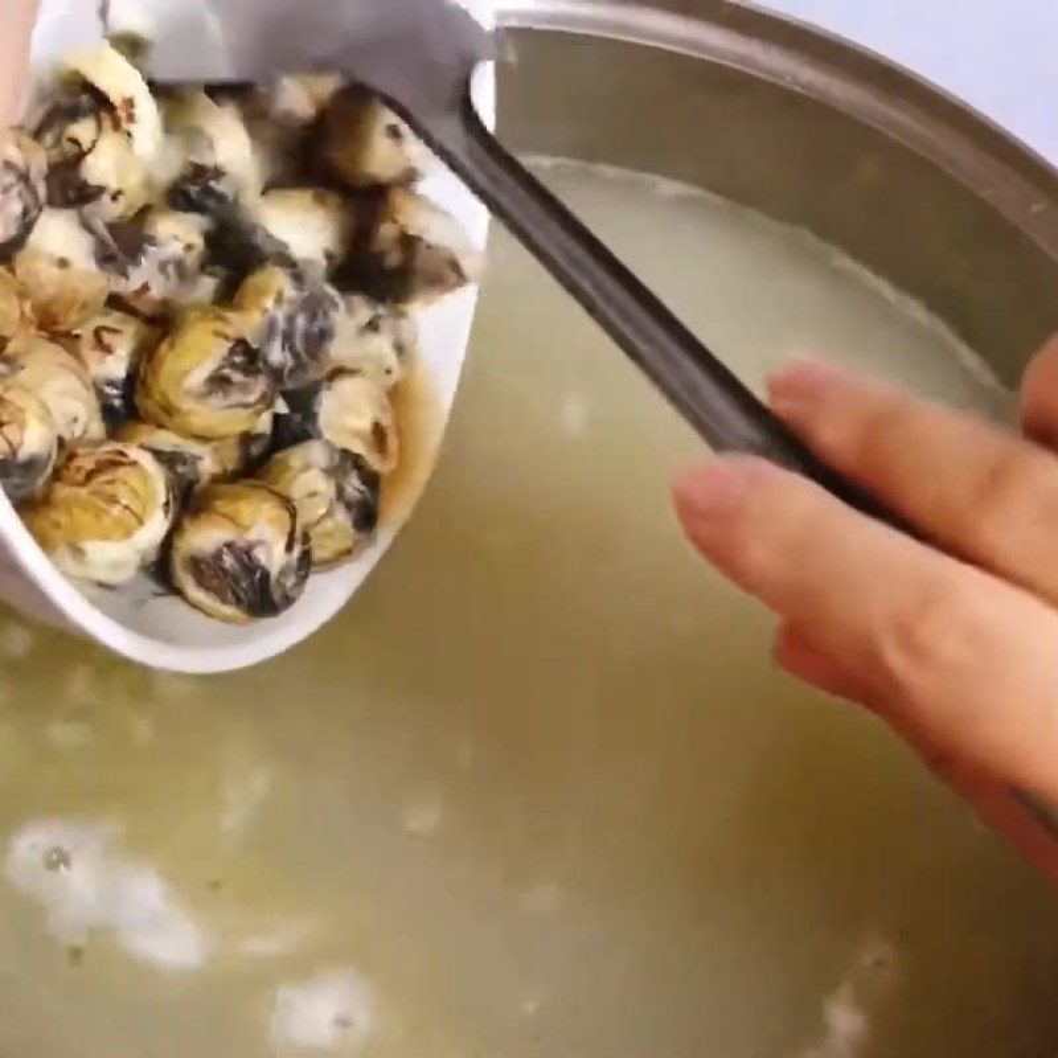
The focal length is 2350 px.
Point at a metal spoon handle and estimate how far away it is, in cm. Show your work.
Location: (624, 303)
Opposite edges: (406, 117), (894, 521)
Size in pixels = √((894 - 406)² + (521 - 117)²) = 634 px
True size ≈ 10.0 cm
Distance from the camera = focal length · true size / size in pixels = 2350 · 10.0 / 634 = 37.1 cm
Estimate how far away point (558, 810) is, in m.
0.44
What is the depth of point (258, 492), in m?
0.40
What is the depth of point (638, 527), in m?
0.47
